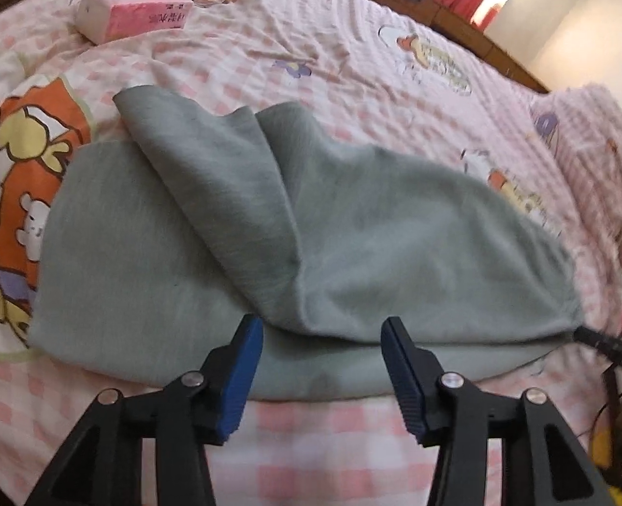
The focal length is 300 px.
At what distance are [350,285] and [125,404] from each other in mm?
138

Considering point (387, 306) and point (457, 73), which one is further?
point (457, 73)

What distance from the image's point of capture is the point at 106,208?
14.7 centimetres

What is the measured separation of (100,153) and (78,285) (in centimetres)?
8.6

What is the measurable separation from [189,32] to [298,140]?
0.865 ft

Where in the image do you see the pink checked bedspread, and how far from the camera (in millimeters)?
(332, 60), 385 millimeters

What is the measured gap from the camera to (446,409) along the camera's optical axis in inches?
2.65

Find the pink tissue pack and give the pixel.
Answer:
(134,14)

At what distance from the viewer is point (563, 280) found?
31.9cm

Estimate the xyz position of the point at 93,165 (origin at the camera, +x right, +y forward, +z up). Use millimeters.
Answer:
(-141, 148, 55)

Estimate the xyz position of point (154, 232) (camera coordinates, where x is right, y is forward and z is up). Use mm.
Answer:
(-91, 155, 11)

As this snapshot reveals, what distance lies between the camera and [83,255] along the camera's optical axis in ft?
0.443

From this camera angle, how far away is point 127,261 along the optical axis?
0.476 feet

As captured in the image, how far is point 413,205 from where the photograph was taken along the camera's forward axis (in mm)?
237

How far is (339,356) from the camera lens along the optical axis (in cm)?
15.5

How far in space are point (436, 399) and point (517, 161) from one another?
2.287 ft

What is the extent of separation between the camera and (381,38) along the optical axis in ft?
2.060

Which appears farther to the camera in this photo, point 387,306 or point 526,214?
point 526,214

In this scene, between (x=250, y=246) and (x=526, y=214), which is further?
(x=526, y=214)
